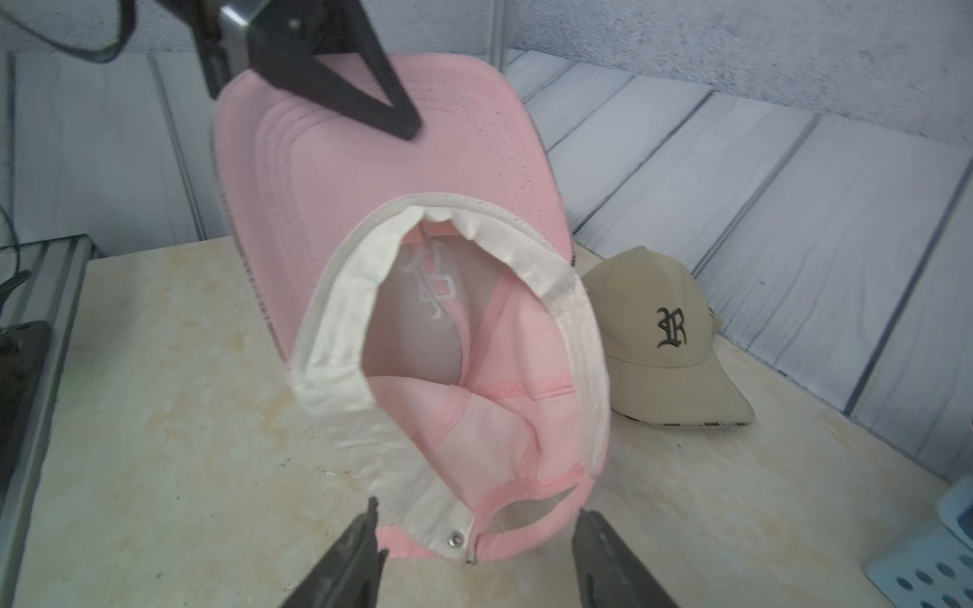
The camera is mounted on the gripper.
To aim the TCP right at the brim at (312, 169), is that up or down in the image? Tell me briefly.
=> It's up.
The cap at (660, 324) is on the left or the right of the end effector? Tell me briefly.
=> Should be right.
Please report the left/right offset of the brim at (312, 169) from the gripper. Round it. Tell me briefly.
=> Estimate: 0.09 meters left.
At what distance from the camera does the cap at (660, 324) appear? Round it. Tell me briefly.
=> 0.36 meters, roughly.
Work out how far the brim at (312, 169) is from the camera's viewpoint. Round it. Tell me briefly.
=> Looks like 0.17 meters.
